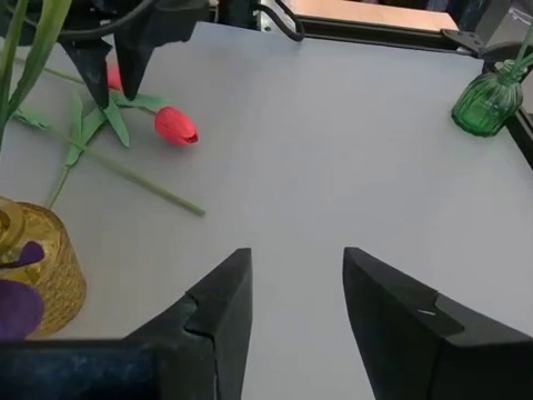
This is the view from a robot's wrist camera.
Trimming the picture strip by strip from its bottom, does the stem at (130, 176) survive longer than the green vase at (490, 100)?
[A] yes
[B] no
[B] no
Which side of the stem at (130, 176), right or left from the camera's view, can a gripper come in from sideways with no risk of bumping the yellow vase at (26, 222)?
[A] left
[B] right
[B] right
If paint floods the photo upward from the bottom, does the stem at (130, 176) stay clear of it longer than the green vase at (490, 100)?
[A] no
[B] yes
[A] no
If the image is given a quarter turn clockwise, would the yellow vase at (26, 222) end up above or below the stem at (130, 176)?
[A] above
[B] below
[A] above
